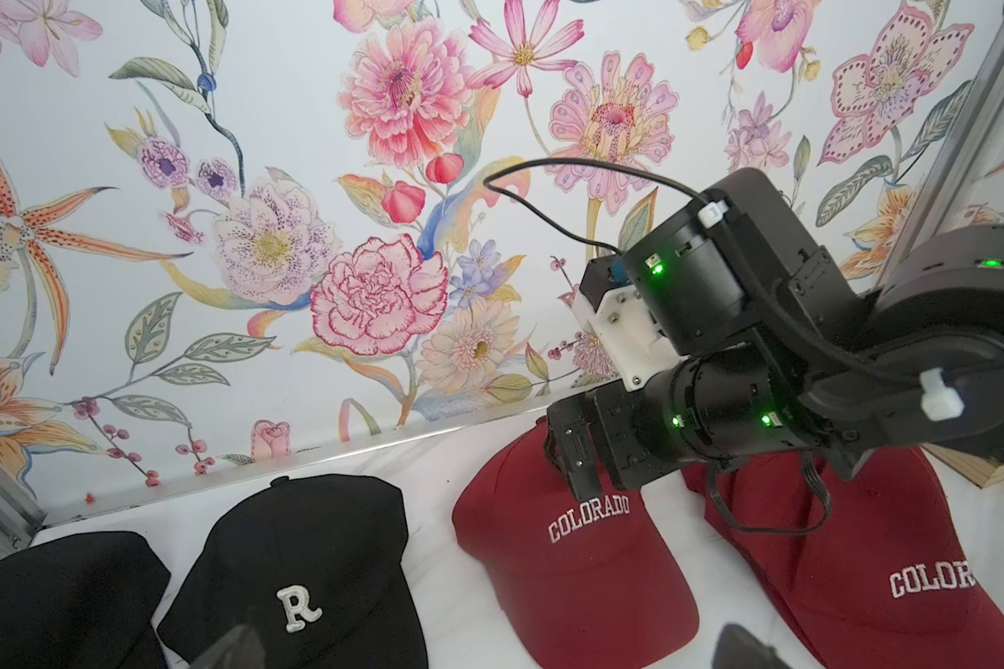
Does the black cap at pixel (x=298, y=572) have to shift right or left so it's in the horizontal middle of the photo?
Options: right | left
right
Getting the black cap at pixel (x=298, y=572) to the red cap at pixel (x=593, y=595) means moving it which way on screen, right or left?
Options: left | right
right
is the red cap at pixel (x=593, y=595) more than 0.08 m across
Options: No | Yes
Yes
